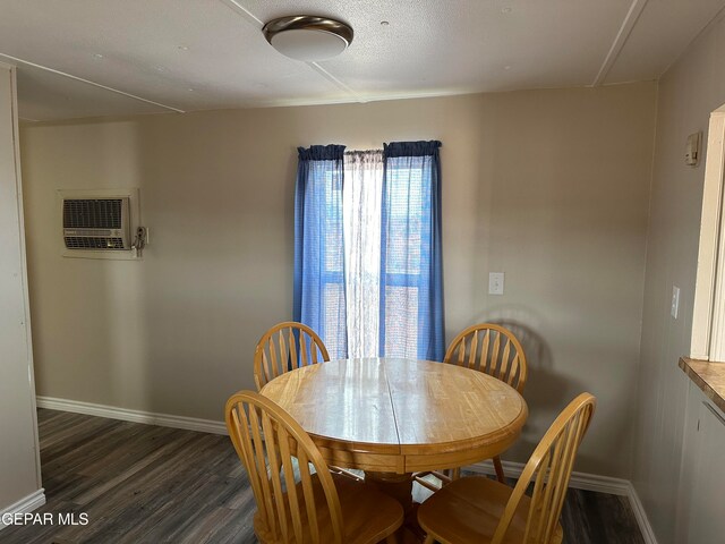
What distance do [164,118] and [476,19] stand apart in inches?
91.9

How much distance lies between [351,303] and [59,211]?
7.83 feet

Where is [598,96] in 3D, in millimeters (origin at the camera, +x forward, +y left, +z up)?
(2477, -1254, 930)

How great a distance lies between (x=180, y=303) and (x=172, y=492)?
4.13 ft

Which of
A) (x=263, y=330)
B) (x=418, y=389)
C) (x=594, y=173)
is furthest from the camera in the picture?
(x=263, y=330)

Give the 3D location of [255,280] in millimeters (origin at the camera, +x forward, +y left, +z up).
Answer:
(3143, 721, -57)

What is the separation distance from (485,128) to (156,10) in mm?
1745

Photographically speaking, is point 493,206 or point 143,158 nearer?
point 493,206

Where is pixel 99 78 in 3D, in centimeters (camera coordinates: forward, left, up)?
(248, 140, 103)

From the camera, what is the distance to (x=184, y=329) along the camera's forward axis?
3.32 metres

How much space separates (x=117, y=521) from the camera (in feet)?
7.58

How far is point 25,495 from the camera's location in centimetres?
241

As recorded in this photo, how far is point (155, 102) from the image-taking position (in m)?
2.93

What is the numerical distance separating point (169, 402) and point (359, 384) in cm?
198

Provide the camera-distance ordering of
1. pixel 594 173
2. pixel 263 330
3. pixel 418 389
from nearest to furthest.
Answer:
pixel 418 389 → pixel 594 173 → pixel 263 330

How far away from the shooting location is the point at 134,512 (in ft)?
7.82

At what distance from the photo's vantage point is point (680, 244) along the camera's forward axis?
76.4 inches

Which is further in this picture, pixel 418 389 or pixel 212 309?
pixel 212 309

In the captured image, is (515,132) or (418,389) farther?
(515,132)

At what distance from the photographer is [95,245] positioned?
342 centimetres

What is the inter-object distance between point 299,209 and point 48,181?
82.8 inches

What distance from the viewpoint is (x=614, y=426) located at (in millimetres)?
2596

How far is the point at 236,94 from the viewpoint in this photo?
2.75m
